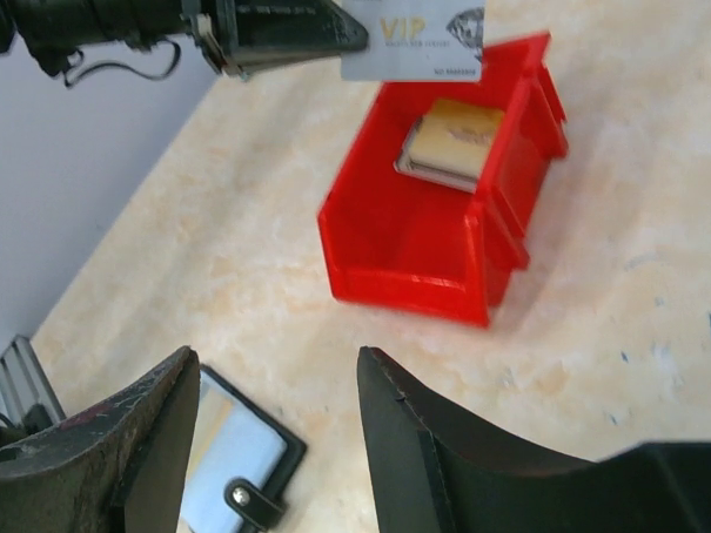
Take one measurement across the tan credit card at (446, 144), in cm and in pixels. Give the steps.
True size ≈ 6.3 cm
Edge pixels: (432, 181), (463, 104)
Size in pixels = √((463 - 432)² + (181 - 104)²) = 83 px
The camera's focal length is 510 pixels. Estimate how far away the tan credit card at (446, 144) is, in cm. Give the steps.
Distance = focal length × true size / size in pixels = 510 × 6.3 / 83 = 38.7 cm
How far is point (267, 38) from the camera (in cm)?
29.5
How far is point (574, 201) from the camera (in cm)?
32.8
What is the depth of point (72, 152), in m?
0.765
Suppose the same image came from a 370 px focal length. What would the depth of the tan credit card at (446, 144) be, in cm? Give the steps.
Distance = focal length × true size / size in pixels = 370 × 6.3 / 83 = 28.1 cm
